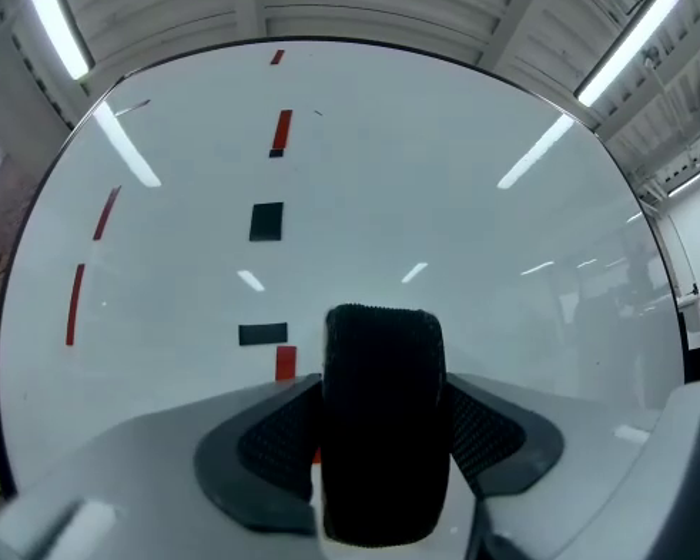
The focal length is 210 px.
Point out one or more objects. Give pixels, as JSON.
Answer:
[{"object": "eraser", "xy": [381, 426]}]

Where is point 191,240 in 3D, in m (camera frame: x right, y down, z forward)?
(-0.106, -0.026, 0.129)

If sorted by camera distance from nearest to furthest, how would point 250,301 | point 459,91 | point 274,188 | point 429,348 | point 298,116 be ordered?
point 429,348 < point 250,301 < point 274,188 < point 298,116 < point 459,91

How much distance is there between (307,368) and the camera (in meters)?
0.112

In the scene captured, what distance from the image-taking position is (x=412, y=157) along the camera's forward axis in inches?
6.46

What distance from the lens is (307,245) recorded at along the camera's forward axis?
0.436ft

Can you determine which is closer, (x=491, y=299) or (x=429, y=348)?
(x=429, y=348)

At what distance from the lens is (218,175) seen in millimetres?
145

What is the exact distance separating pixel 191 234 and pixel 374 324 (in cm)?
13.2

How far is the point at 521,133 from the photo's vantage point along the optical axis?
0.208 metres

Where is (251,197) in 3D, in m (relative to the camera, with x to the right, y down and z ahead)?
(-0.070, -0.057, 0.141)

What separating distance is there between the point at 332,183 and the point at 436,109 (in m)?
0.176

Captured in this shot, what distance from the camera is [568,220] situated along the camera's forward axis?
166 mm

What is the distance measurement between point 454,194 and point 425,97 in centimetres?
15.9

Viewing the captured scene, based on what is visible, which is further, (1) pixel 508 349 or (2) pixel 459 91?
(2) pixel 459 91

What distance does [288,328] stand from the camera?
0.386 ft

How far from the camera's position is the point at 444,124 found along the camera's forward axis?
0.187 meters

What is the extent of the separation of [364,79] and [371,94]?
4.2cm
